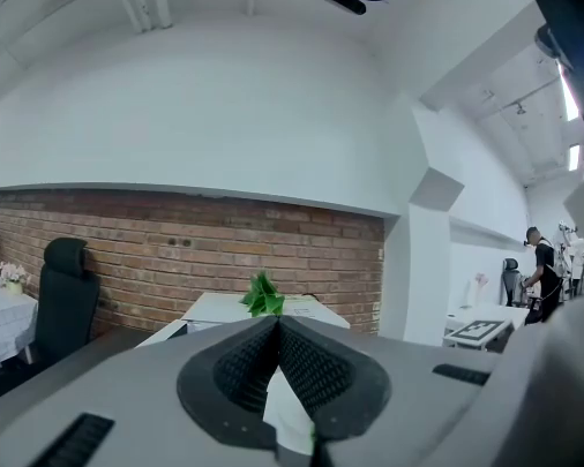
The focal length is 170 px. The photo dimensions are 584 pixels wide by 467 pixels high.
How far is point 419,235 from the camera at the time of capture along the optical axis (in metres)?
0.823

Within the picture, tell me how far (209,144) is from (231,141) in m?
0.095

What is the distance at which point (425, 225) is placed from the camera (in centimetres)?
84.5

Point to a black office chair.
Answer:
[65,298]

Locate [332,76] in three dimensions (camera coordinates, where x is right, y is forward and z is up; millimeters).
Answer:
(285, 900, 1021)

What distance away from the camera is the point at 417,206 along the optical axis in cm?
84.3

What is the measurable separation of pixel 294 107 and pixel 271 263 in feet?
2.600

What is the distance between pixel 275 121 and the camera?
0.737 metres

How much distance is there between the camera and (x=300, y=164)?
742mm

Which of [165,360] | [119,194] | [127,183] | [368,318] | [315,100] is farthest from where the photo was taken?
[368,318]

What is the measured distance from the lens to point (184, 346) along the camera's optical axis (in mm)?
63

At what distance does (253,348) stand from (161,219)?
2.745 ft

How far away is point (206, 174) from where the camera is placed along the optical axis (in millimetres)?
626

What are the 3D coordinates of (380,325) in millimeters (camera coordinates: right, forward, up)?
(521, 898, -535)

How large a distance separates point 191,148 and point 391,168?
1.033 meters

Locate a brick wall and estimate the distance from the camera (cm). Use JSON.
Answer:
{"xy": [163, 250], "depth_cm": 66.2}

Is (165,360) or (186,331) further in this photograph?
(186,331)

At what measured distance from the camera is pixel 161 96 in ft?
1.973

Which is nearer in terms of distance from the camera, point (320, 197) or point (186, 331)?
point (186, 331)
